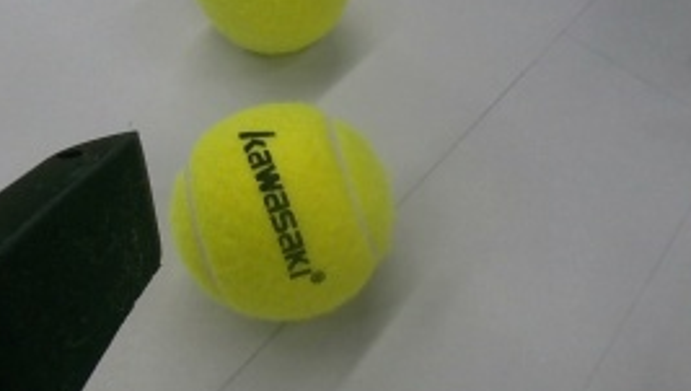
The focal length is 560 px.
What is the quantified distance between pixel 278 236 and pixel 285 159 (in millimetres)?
21

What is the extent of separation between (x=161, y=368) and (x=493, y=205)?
13.2cm

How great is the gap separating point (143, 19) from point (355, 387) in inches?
7.53

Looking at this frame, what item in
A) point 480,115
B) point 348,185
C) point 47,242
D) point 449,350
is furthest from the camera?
point 480,115

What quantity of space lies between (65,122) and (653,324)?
23.8 cm

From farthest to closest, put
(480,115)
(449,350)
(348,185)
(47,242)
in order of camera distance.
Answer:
1. (480,115)
2. (449,350)
3. (348,185)
4. (47,242)

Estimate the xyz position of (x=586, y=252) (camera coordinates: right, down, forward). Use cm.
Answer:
(9.3, 2.2, 20.9)

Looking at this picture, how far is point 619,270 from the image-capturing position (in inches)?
8.07

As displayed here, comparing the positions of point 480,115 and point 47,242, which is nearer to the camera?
point 47,242

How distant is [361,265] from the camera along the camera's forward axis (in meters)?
0.161

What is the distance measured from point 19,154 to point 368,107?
137 mm

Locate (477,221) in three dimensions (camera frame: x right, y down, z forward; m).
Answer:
(0.051, 0.010, 0.215)

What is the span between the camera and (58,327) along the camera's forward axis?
71 millimetres

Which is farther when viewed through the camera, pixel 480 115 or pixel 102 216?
pixel 480 115

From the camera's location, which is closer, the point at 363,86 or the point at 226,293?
the point at 226,293

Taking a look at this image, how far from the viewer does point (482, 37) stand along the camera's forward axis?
26.8 cm

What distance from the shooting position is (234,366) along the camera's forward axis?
0.603 feet

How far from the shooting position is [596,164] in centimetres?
23.1

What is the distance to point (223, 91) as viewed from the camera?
24.5cm

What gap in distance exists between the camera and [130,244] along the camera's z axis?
0.087m

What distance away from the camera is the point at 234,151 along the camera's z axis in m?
0.154

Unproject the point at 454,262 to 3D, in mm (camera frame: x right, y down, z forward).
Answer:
(40, 25, 205)

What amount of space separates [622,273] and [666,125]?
0.084m
